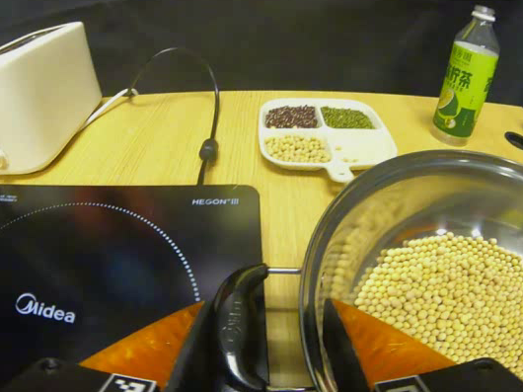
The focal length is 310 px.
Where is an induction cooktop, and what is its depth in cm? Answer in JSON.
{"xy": [83, 276], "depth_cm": 16.1}
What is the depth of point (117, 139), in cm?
37.0
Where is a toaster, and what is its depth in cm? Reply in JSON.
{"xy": [24, 98], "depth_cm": 25.5}
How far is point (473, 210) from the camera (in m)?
0.224
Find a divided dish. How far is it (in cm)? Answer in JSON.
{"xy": [325, 132], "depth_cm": 35.2}
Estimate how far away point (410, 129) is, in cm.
38.3
